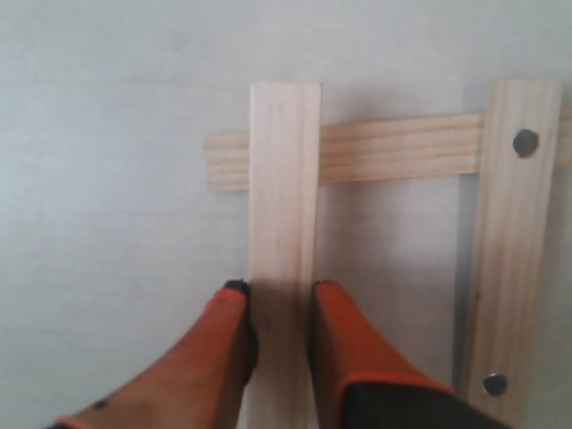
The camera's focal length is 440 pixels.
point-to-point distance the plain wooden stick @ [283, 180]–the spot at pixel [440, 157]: 2.2 inches
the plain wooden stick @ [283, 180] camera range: 4.2 inches
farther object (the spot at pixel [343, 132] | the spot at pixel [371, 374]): The spot at pixel [343, 132]
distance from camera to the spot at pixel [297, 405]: 4.5 inches
